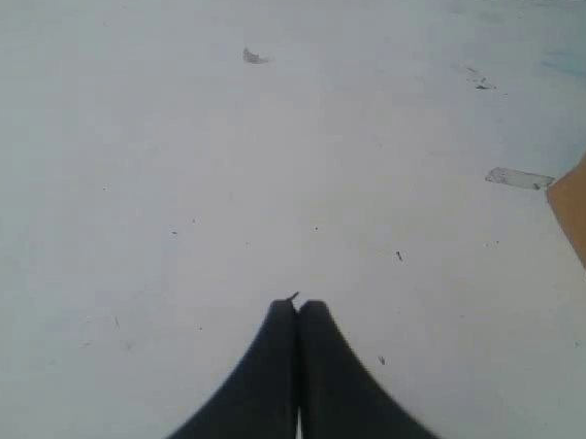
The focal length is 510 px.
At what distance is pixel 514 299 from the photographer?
298mm

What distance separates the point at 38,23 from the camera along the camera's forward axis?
501 mm

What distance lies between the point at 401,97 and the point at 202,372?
31.4 centimetres

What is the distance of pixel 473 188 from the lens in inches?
14.56

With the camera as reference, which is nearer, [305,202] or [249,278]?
[249,278]

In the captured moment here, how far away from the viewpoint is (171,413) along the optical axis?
22.9cm

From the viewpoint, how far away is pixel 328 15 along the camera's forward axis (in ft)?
1.89

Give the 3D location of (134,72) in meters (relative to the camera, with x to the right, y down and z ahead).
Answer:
(-0.140, -0.130, 0.448)

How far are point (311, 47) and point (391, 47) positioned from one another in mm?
86

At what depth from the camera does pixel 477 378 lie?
258mm

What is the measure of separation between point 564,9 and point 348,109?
41.6 centimetres

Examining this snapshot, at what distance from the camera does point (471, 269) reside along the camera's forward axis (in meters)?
0.31

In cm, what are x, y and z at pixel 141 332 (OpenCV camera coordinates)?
(-7.6, 5.6, 25.7)

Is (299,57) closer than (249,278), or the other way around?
(249,278)

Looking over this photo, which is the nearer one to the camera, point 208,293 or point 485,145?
point 208,293

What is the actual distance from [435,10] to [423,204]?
1.208 feet

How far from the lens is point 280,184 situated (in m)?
0.35
